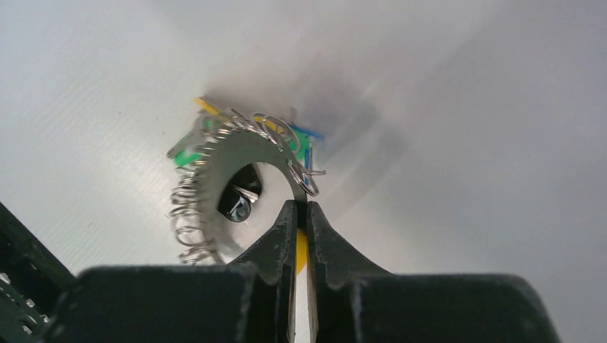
The spot at 278,43 sits 0.220 m from the camera.
The spot at 23,164 has a depth from the camera of 0.238 m.
Along the camera's viewing axis, the spot at 39,255 is 0.253 m out.
The photo places the spot at 469,306 at a depth of 0.031 m.
The camera sees the spot at 168,186 at a depth of 0.232 m.
Comparing the spot at 306,212 with the spot at 264,179, the nearer to the camera is the spot at 306,212.
